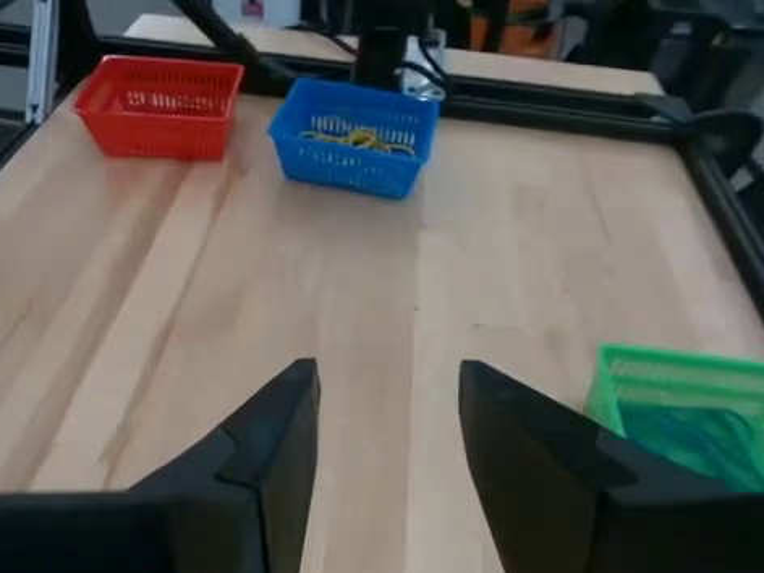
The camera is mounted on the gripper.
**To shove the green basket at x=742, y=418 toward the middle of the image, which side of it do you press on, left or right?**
Right.

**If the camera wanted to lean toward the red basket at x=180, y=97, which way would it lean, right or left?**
Left.

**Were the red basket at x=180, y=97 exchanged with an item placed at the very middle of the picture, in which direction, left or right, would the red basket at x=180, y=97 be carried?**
Right.

